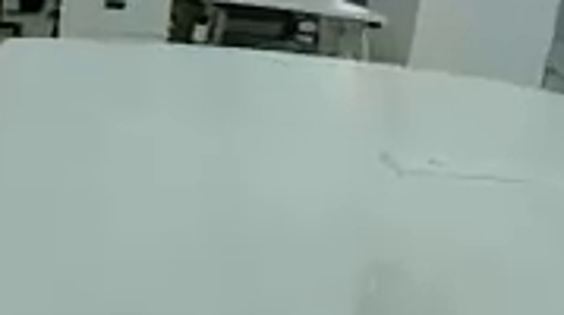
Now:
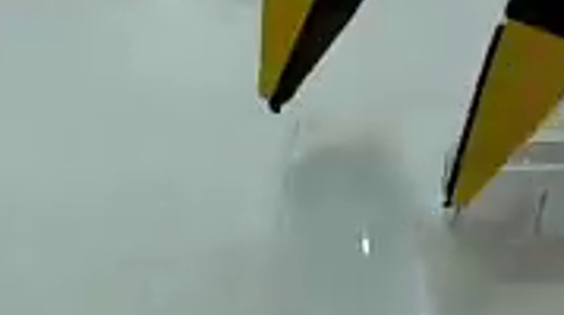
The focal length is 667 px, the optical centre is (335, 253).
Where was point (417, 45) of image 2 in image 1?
[523, 255]
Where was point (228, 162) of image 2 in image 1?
out of view
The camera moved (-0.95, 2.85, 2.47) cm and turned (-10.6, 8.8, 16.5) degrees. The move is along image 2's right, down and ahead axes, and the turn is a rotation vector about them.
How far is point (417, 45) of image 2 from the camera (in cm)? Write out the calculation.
In image 1: (523, 255)
Lens distortion: too large to triangulate
Depth by eye ≈ 40.5 cm
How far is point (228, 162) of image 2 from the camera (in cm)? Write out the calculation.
In image 1: out of view, so can't triangulate
Depth by eye ≈ 27.1 cm
